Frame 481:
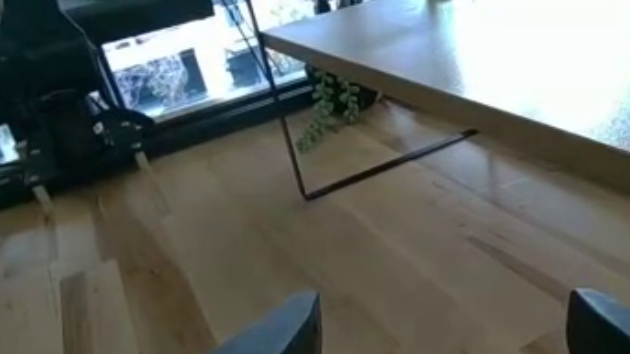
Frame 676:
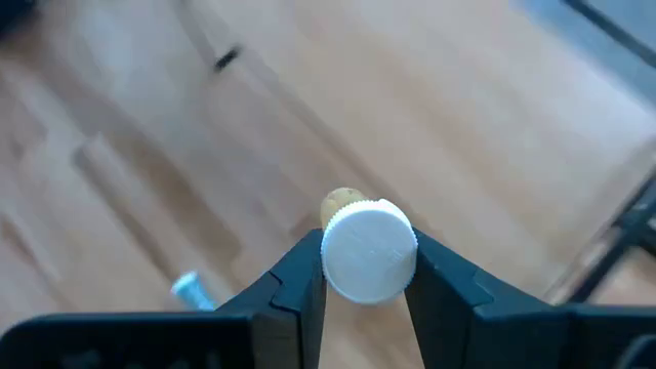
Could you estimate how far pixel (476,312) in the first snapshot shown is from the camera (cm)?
Approximately 33.7 cm
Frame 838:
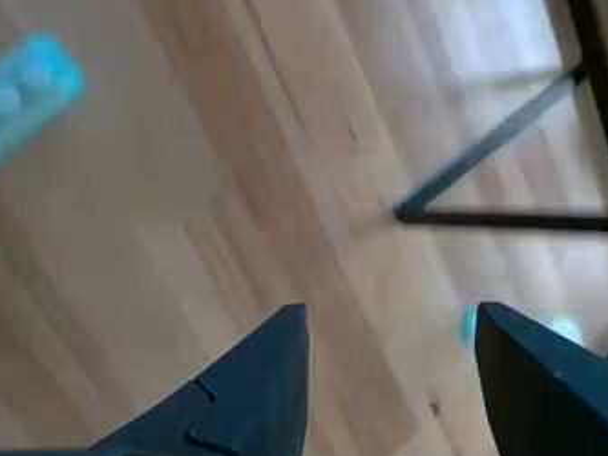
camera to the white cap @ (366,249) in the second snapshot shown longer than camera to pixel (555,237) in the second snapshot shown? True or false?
False
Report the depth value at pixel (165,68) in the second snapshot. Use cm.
Approximately 42.7 cm
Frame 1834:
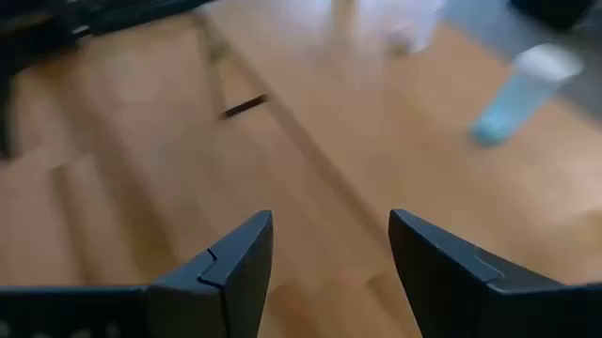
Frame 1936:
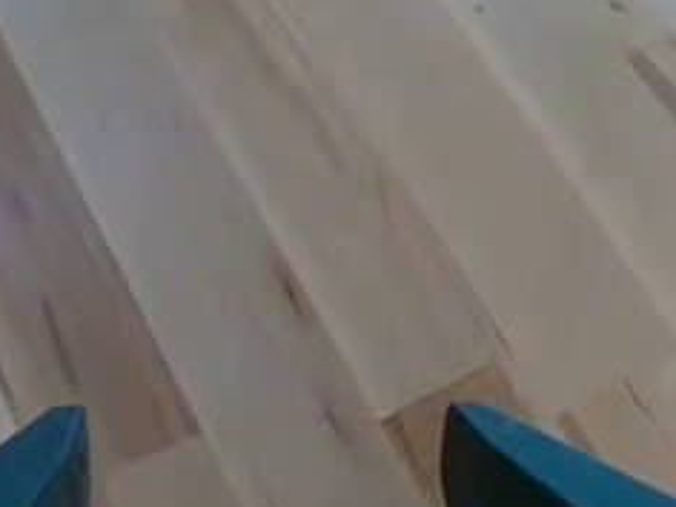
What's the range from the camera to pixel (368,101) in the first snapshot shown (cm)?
Approximately 72.4 cm
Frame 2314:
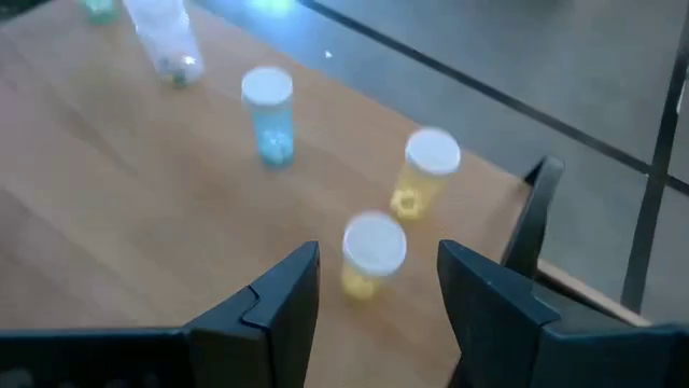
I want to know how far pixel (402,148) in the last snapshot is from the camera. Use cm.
Approximately 25.0 cm
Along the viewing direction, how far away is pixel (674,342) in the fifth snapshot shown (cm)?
Approximately 28.2 cm
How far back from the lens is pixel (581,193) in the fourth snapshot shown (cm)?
Approximately 19.8 cm
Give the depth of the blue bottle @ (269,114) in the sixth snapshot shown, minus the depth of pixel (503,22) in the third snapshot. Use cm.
-16.7 cm
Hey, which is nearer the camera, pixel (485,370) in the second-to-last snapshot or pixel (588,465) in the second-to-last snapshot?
Pixel (588,465) in the second-to-last snapshot
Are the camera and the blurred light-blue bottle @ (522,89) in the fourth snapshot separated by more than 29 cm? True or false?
False
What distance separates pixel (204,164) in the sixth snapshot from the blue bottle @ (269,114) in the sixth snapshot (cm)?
Approximately 7.2 cm
